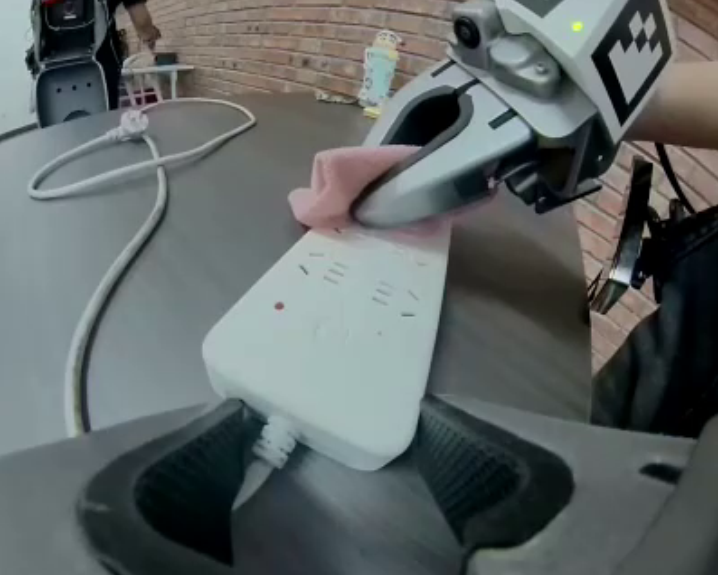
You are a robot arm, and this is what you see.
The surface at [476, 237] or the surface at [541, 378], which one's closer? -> surface at [541, 378]
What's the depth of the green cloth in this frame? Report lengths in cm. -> Green cloth not found
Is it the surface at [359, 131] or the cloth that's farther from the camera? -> surface at [359, 131]
